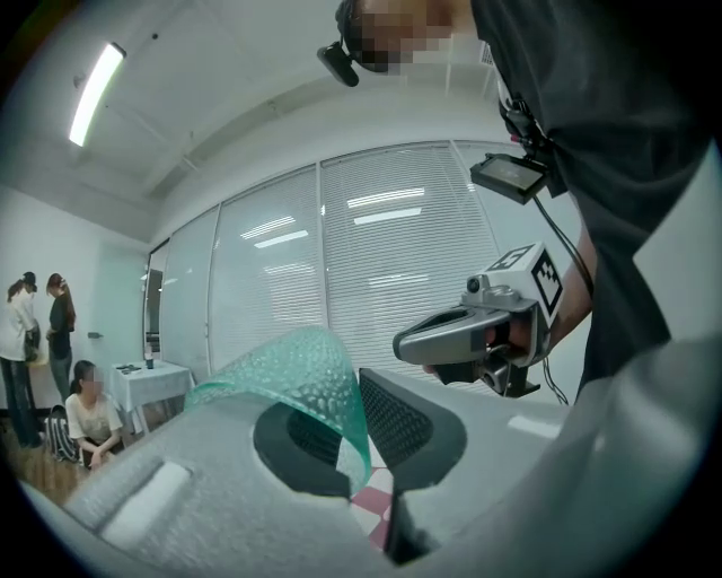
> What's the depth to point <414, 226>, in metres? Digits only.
1.023
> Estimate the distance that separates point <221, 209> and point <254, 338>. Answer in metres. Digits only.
1.386
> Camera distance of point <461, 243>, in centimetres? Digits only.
95.0
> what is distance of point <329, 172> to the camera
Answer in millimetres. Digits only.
1212
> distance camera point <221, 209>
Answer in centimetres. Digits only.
138.9
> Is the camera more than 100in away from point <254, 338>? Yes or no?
no
